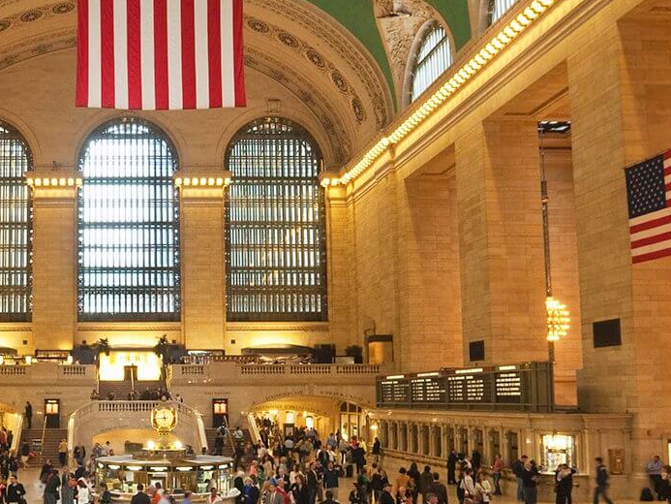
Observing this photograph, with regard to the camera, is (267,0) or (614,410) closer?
(614,410)

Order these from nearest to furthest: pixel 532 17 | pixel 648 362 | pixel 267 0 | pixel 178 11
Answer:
pixel 178 11 < pixel 648 362 < pixel 532 17 < pixel 267 0

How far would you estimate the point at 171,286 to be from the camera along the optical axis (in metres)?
47.9

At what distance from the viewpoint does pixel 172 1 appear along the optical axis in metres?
17.9

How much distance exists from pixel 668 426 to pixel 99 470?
11291 millimetres

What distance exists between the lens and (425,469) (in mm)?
30640

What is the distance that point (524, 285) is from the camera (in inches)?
1264

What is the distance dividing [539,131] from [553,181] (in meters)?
4.83

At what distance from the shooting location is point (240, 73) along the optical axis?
17.8m

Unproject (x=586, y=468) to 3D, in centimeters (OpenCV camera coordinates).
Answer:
(494, 440, 2402)

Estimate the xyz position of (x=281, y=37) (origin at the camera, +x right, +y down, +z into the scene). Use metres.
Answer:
(-2.17, -8.34, 43.55)

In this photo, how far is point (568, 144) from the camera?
146 feet

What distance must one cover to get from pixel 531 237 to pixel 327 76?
15.0 metres

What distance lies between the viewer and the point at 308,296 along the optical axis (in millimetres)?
49031

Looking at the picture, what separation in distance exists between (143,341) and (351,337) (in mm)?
8857

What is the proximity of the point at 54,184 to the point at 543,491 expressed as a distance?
91.4 ft

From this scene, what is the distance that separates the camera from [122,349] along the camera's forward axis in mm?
46266

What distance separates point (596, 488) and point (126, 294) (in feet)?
95.5

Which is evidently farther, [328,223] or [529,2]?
[328,223]

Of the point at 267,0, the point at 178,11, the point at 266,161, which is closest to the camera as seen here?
the point at 178,11

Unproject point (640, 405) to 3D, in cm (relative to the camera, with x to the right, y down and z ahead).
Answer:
(588, 305, 2368)

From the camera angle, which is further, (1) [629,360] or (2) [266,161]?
(2) [266,161]

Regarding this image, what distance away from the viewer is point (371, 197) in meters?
44.4
